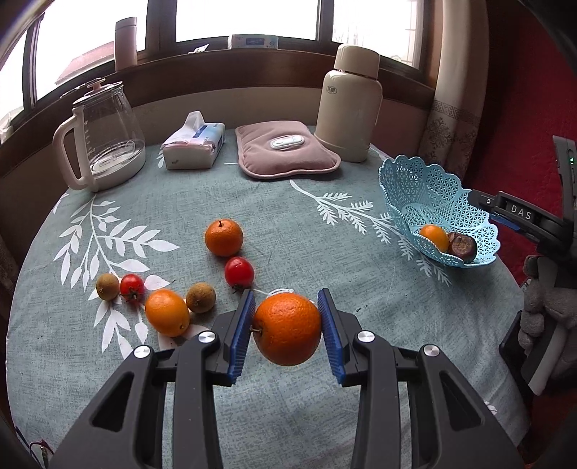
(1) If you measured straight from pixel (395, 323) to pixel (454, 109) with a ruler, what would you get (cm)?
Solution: 92.2 cm
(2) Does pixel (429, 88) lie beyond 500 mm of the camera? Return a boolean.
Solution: True
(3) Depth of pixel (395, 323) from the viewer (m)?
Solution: 0.184 m
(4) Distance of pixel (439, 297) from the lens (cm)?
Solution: 20.2 cm
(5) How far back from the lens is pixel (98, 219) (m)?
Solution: 0.241 m
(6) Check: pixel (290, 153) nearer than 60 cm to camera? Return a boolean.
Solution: True
